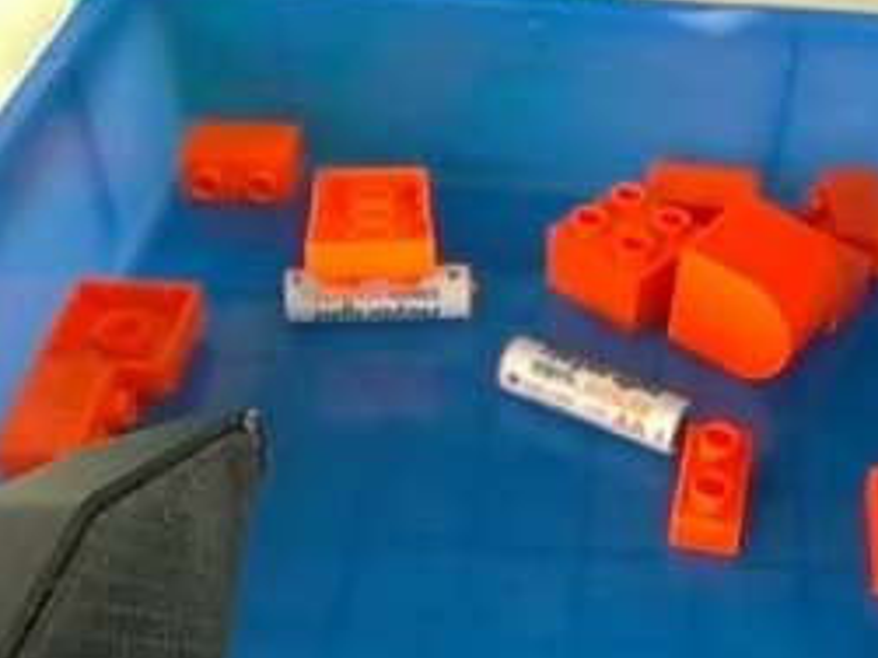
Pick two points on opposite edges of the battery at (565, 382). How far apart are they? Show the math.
Real span ≈ 4.6 cm
Edge pixels: (501, 357), (680, 427)
Apparent span = sqrt((680 - 501)^2 + (427 - 357)^2) = 192 px
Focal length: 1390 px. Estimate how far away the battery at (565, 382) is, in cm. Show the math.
Distance from the camera = focal length * real span / apparent span = 1390 * 4.6 / 192 = 33.3 cm
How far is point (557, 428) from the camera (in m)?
0.323
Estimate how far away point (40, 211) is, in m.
0.318
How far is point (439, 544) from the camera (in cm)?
29.6
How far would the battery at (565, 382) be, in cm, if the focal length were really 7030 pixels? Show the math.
Distance from the camera = focal length * real span / apparent span = 7030 * 4.6 / 192 = 168.4 cm
